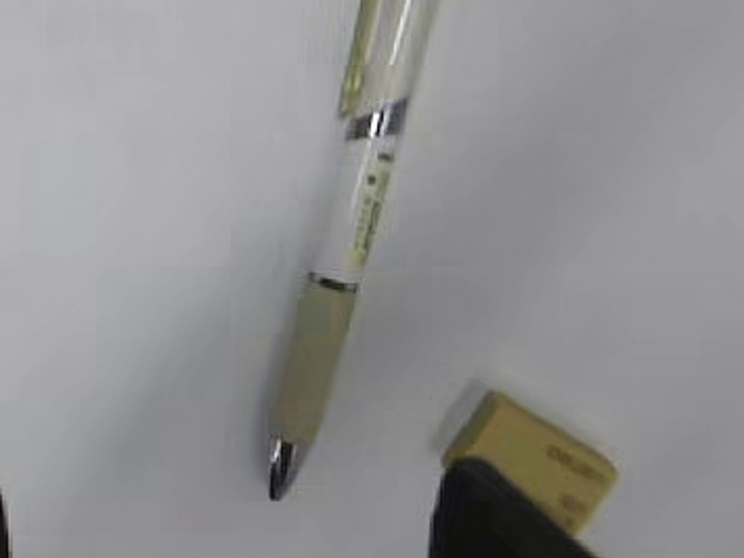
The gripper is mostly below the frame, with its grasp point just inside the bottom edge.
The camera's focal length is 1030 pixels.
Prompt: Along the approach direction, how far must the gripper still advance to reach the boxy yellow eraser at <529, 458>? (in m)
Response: Still 0.093 metres.

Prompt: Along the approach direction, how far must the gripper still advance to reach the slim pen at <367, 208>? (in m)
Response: Still 0.103 metres.

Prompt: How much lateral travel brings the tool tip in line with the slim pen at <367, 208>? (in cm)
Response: 3.1 centimetres to the right or so.

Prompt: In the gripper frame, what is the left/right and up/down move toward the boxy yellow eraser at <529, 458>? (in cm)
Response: Move the gripper 6.8 centimetres to the right and 4.6 centimetres down.

